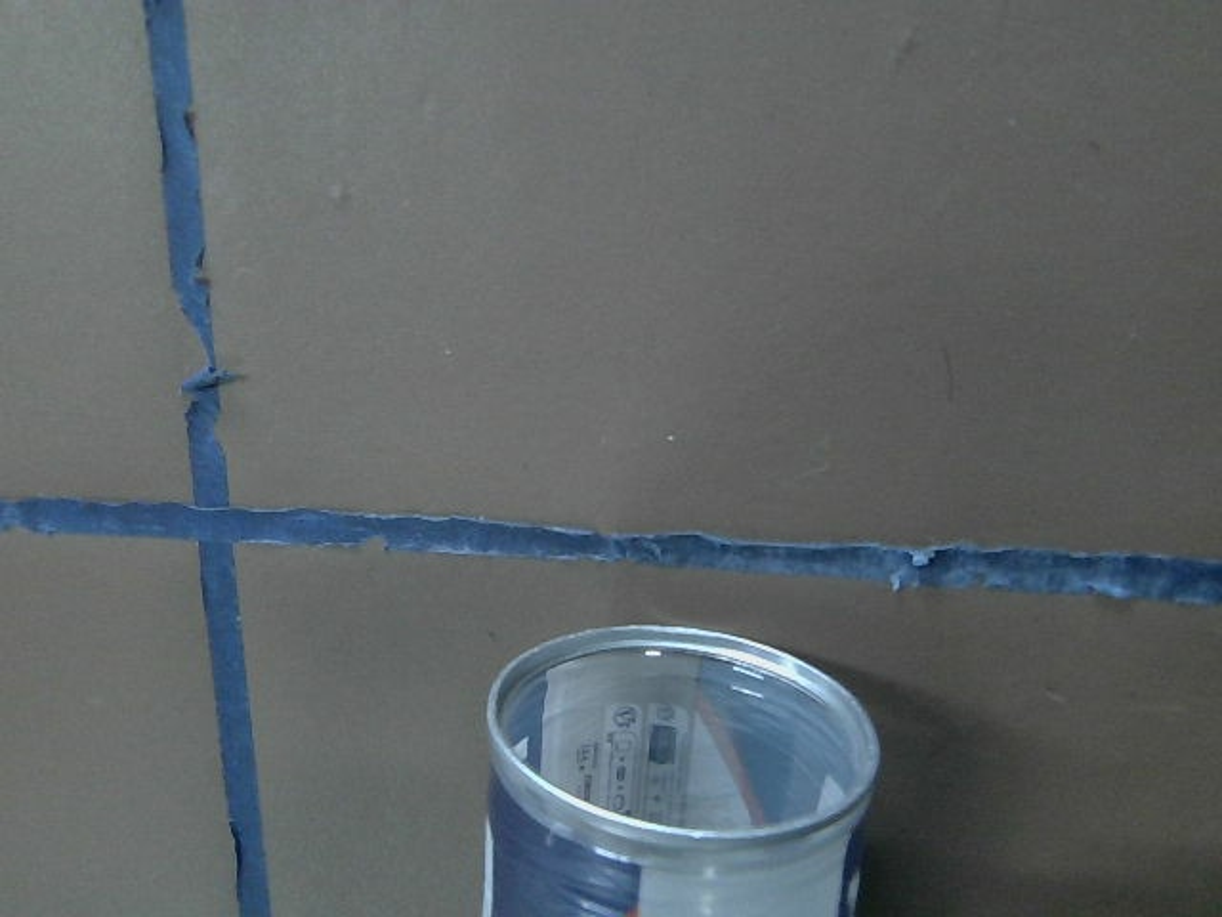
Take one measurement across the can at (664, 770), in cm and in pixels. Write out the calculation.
True size ≈ 7.3 cm
Endpoints: (491, 770), (875, 770)
Size in the image = 875 − 491 = 384 px
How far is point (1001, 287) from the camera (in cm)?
18.1
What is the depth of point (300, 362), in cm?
21.5
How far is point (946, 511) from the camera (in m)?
0.192
